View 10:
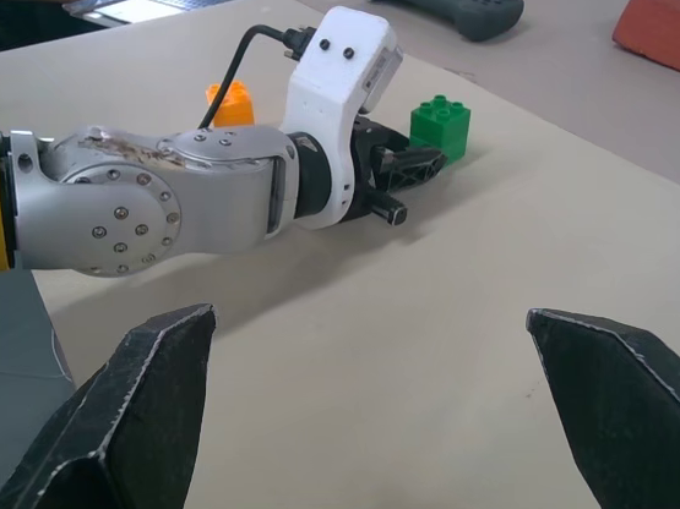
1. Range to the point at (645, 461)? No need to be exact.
Approximately 7 cm.
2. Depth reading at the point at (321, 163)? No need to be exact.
I'd say 27 cm.
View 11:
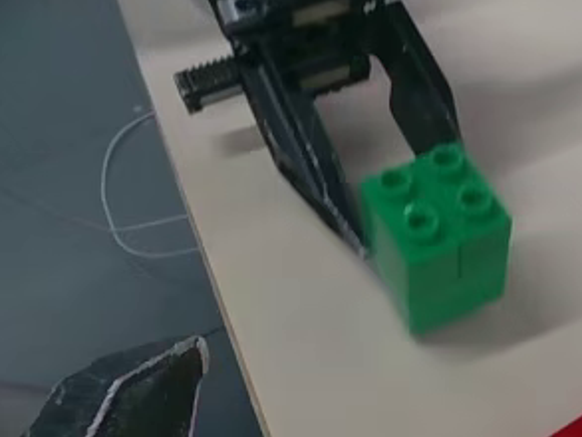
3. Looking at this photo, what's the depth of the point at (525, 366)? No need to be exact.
The camera is 20 cm from the point at (525, 366).
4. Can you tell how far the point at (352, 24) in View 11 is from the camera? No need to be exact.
The depth is 25 cm.
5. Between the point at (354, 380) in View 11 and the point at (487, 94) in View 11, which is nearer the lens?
The point at (354, 380) in View 11 is closest.
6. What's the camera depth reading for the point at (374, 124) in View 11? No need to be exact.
27 cm or so.
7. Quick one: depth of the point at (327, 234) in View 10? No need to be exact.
The point at (327, 234) in View 10 sits about 30 cm away.
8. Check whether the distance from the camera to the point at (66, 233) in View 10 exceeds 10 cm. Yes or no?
Yes
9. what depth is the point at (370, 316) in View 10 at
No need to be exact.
The depth is 25 cm.
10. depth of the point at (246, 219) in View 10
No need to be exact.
About 24 cm.
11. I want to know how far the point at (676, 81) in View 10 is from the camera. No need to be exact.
The point at (676, 81) in View 10 sits about 45 cm away.
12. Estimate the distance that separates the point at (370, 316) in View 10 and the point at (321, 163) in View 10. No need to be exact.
They're about 9 cm apart.
